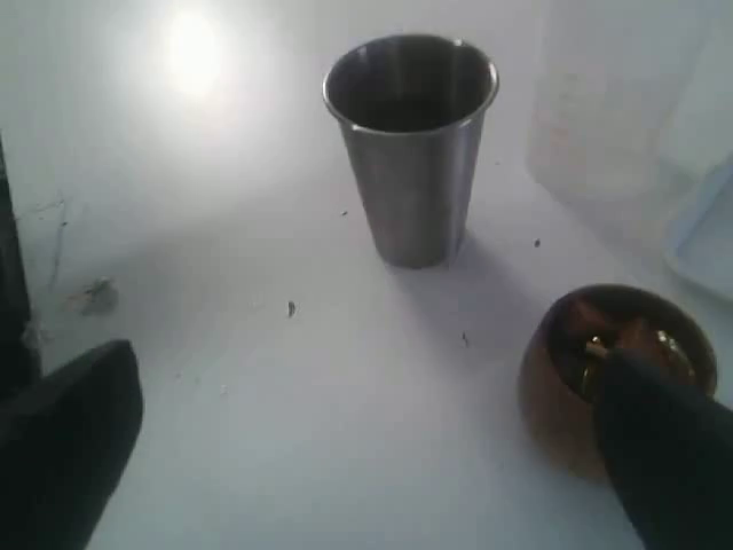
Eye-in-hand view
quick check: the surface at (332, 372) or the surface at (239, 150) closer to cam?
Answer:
surface at (332, 372)
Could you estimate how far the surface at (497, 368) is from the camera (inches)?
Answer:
12.6
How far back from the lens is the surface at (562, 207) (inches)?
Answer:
15.6
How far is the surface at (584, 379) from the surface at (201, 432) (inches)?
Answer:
8.1
